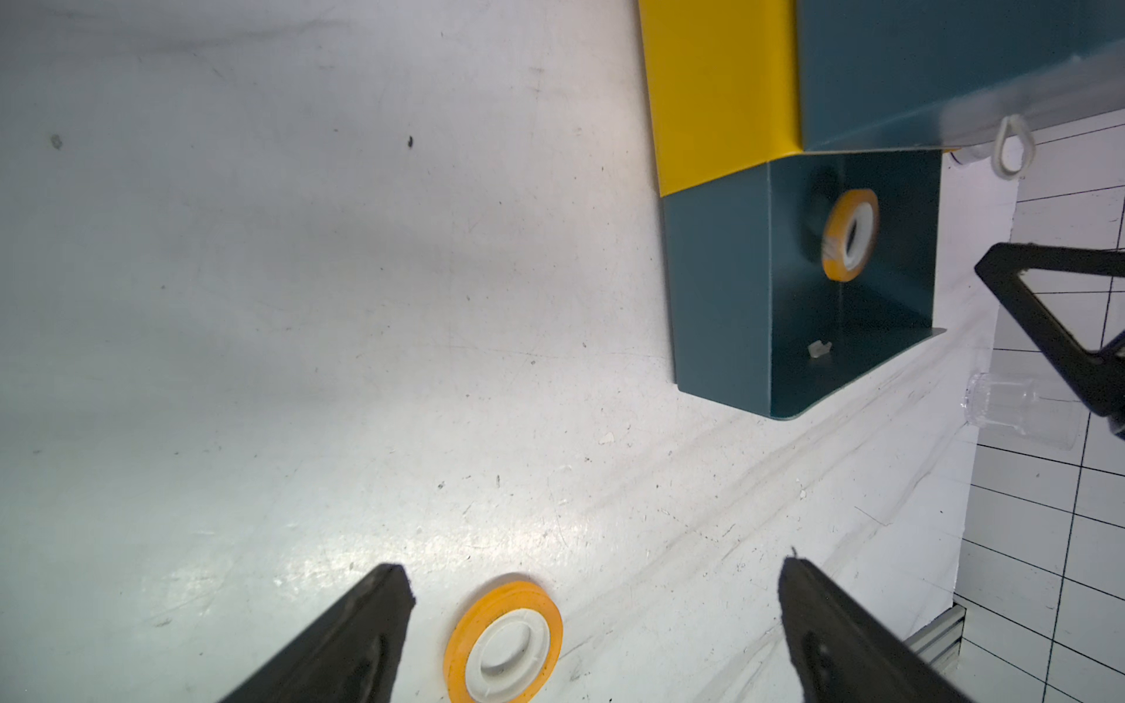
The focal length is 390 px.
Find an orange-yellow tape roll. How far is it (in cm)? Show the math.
Position in the image: (853, 218)
Edge pixels: (824, 228), (874, 240)
Apparent size = sqrt((874 - 824)^2 + (240 - 228)^2) = 51 px
Physical size ≈ 3.4 cm
Depth = focal length * physical size / apparent size = 390 * 3.4 / 51 = 26.0 cm
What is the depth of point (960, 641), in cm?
59.0
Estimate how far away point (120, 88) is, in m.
0.104
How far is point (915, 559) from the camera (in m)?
0.497
